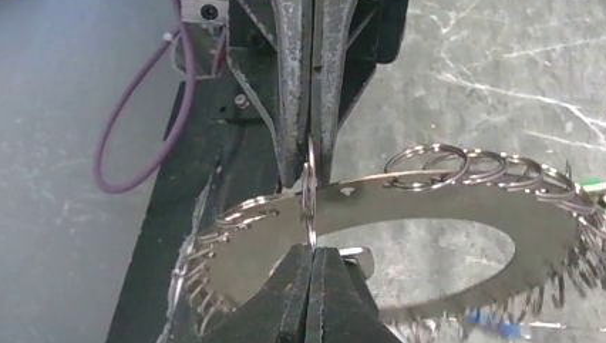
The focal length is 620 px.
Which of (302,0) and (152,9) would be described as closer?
(302,0)

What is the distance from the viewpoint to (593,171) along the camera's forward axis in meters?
0.411

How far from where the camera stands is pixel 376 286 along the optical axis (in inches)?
16.16

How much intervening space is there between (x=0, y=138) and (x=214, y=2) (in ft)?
1.723

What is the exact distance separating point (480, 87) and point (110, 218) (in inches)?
13.08

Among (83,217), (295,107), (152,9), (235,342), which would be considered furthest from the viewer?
(152,9)

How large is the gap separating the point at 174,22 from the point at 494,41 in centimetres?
32.8

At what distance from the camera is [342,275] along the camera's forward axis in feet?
0.392

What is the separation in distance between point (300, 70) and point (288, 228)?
4.4 cm

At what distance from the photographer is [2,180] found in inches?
24.68

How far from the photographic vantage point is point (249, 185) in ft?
1.668

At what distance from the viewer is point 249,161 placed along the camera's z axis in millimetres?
521

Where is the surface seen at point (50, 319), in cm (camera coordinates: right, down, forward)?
(-20.8, 12.3, 51.9)

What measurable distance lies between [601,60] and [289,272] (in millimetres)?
409

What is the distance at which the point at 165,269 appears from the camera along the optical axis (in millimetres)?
498

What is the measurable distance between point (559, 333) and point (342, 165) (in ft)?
0.668

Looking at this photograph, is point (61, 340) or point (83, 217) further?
point (83, 217)

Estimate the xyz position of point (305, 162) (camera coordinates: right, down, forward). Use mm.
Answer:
(1, -2, 155)

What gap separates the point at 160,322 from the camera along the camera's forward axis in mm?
477

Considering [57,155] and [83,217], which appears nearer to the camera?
[83,217]

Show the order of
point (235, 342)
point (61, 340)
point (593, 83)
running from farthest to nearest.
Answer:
point (61, 340), point (593, 83), point (235, 342)

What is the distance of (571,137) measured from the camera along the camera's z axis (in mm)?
428

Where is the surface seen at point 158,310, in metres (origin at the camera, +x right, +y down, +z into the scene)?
(-0.111, 0.108, 0.482)
